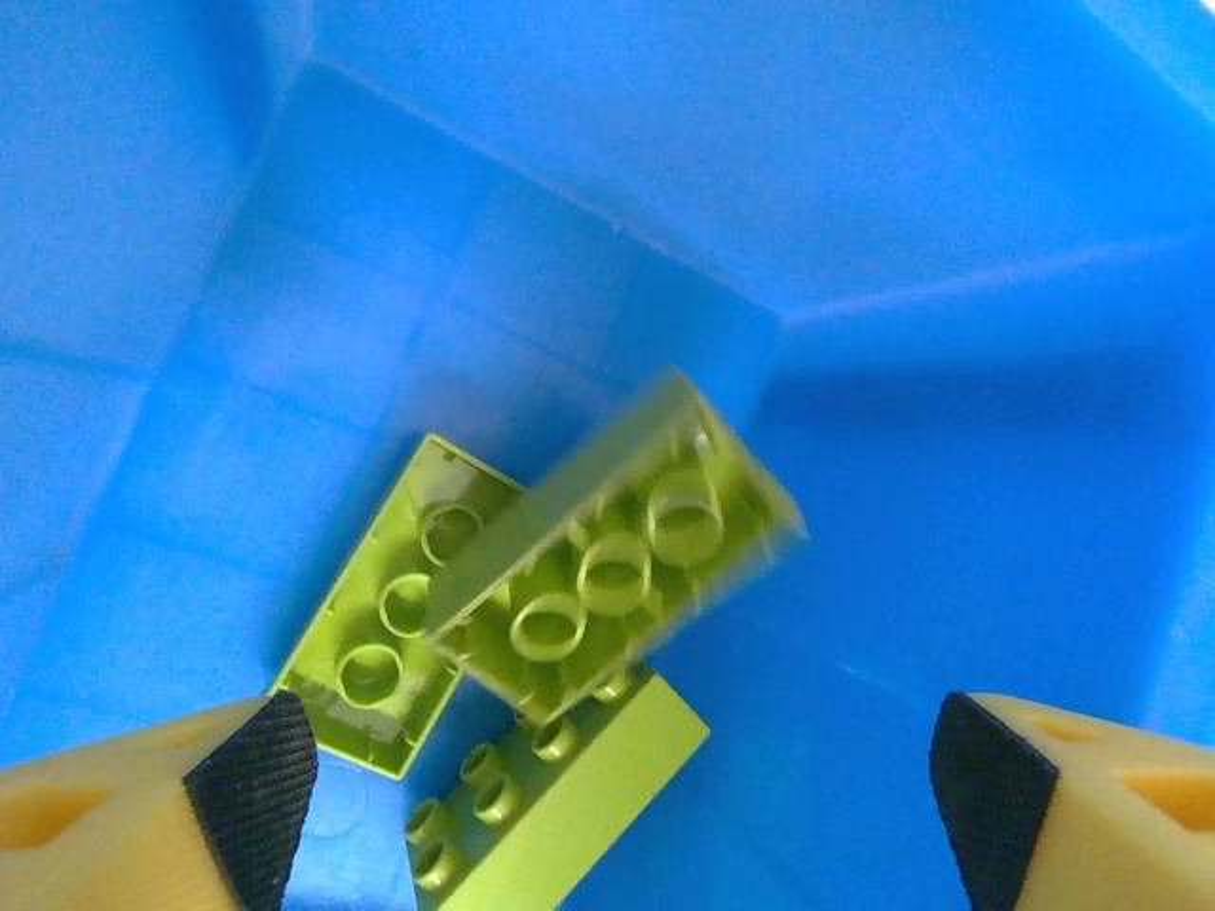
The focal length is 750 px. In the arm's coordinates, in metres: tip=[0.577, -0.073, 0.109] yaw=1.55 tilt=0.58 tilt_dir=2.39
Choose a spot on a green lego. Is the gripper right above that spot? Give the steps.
Green lego: at (373, 684)
Spot straight below the gripper: (530, 651)
Offset right in the picture ≈ -0.024 m
Offset up in the picture ≈ -0.010 m
Picture right, in the arm's axes = (cos(yaw), sin(yaw)) = (cos(1.55), sin(1.55)) = (0.021, 1.000)
Picture up, in the arm's axes = (-sin(yaw), cos(yaw)) = (-1.000, 0.021)
Move = offset right × picture right + offset up × picture up = -0.024 × (0.021, 1.000) + (-0.010) × (-1.000, 0.021) = (0.009, -0.024) m
New position = tip + move = (0.577, -0.073) + (0.009, -0.024) = (0.586, -0.097) m
Length of the move = √(0.009² + (-0.024)²) = 0.026 m
Lined up (within 0.02 m)? 0.026 ≥ 0.02, so no
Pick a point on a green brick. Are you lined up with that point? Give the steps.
Green brick: at (659, 511)
Spot straight below the gripper: (530, 651)
Offset right in the picture ≈ 0.019 m
Offset up in the picture ≈ 0.024 m
Picture right, in the arm's axes = (cos(yaw), sin(yaw)) = (cos(1.55), sin(1.55)) = (0.021, 1.000)
Picture up, in the arm's axes = (-sin(yaw), cos(yaw)) = (-1.000, 0.021)
Move = offset right × picture right + offset up × picture up = 0.019 × (0.021, 1.000) + 0.024 × (-1.000, 0.021) = (-0.024, 0.020) m
New position = tip + move = (0.577, -0.073) + (-0.024, 0.020) = (0.553, -0.053) m
Length of the move = √((-0.024)² + 0.020²) = 0.031 m
Lined up (within 0.02 m)? 0.031 ≥ 0.02, so no
